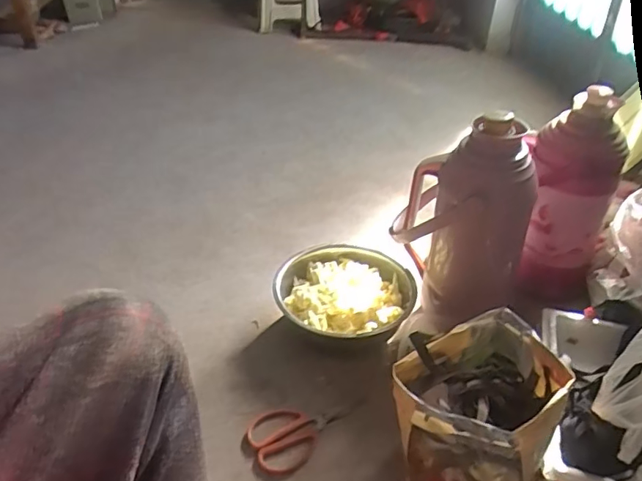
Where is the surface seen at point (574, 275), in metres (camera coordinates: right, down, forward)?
(0.470, 0.065, 0.980)

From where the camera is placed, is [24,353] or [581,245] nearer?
[24,353]

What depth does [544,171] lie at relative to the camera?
0.893 meters

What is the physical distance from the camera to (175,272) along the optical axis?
1086mm

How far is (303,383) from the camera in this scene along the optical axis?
2.760 feet

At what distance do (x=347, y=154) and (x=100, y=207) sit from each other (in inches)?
26.62

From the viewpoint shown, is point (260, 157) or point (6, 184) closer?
point (6, 184)

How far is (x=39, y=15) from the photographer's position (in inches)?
93.77

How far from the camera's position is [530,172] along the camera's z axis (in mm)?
756

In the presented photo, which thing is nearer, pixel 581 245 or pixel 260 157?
pixel 581 245

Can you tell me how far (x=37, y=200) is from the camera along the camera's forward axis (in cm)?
118.4

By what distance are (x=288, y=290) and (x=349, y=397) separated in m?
0.239

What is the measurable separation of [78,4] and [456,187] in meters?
2.222

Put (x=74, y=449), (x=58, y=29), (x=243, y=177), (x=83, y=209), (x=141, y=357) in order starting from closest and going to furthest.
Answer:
1. (x=74, y=449)
2. (x=141, y=357)
3. (x=83, y=209)
4. (x=243, y=177)
5. (x=58, y=29)

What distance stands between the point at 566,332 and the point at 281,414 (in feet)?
1.594

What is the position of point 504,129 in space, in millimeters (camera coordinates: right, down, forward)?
(260, -158, 749)

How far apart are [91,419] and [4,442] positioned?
0.048 metres

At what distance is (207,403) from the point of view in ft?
2.667

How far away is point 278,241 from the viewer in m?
1.158

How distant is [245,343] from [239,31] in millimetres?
1712

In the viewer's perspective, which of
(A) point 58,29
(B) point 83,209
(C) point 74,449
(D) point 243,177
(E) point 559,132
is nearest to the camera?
(C) point 74,449

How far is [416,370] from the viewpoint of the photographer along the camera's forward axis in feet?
2.168

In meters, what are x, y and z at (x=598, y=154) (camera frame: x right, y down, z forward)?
(0.445, -0.139, 0.847)
